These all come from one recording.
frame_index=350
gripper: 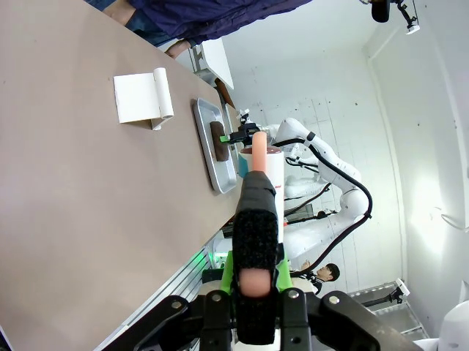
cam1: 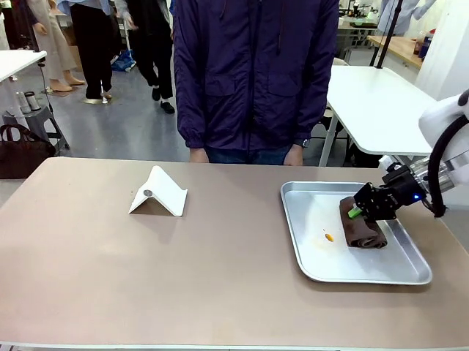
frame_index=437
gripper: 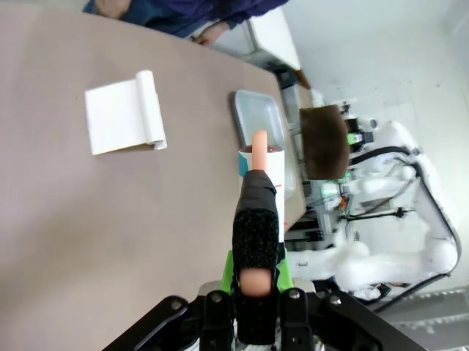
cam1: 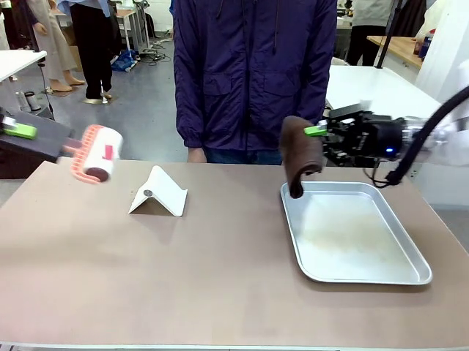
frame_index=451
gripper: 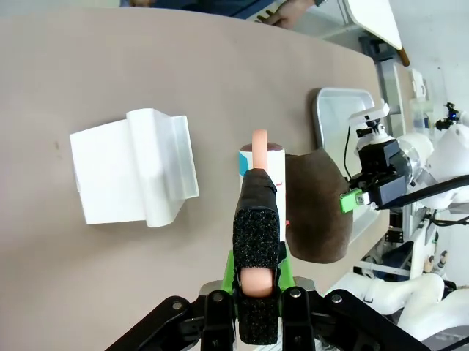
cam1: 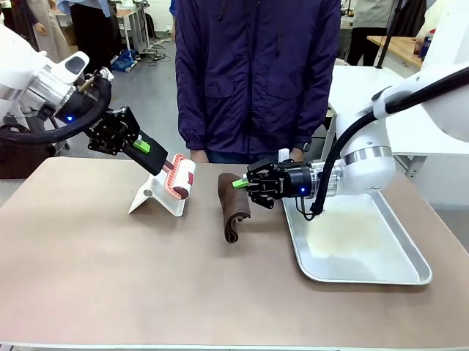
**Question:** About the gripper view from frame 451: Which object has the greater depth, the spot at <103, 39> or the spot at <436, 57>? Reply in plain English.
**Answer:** Checking the spot at <103, 39> against the spot at <436, 57>, the farther from the camera turns out to be the spot at <436, 57>.

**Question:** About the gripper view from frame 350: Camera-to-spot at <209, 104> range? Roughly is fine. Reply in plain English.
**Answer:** From where the picture was taken, the spot at <209, 104> is about 1.0 m away.

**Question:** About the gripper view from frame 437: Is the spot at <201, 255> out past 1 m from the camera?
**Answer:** no

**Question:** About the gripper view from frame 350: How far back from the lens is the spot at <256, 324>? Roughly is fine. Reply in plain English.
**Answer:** The camera is separated from the spot at <256, 324> by 0.1 m.

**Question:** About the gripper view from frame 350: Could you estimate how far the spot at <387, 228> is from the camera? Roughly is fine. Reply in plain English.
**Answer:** The estimated depth of the spot at <387, 228> from the camera is 3.5 m.

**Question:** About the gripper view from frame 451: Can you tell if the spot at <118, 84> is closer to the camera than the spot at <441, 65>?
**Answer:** yes

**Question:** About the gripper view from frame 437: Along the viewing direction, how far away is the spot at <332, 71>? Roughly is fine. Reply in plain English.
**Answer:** The depth at the spot at <332, 71> is 3.3 m.

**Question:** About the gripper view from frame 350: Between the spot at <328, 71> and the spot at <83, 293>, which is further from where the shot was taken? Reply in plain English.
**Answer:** When the spot at <83, 293> and the spot at <328, 71> are compared by camera distance, the farther is the spot at <328, 71>.

